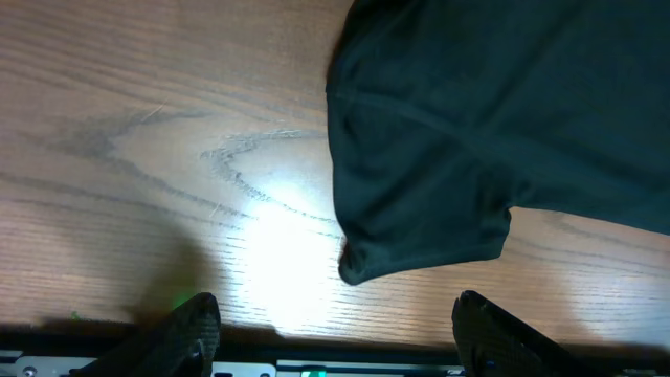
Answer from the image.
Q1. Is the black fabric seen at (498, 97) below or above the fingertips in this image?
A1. above

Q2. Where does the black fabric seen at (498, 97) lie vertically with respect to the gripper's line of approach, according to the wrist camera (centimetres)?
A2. up: 1.8

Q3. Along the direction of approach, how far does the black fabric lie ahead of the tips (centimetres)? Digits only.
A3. 20.8

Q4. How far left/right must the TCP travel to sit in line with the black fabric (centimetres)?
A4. right: 13.1

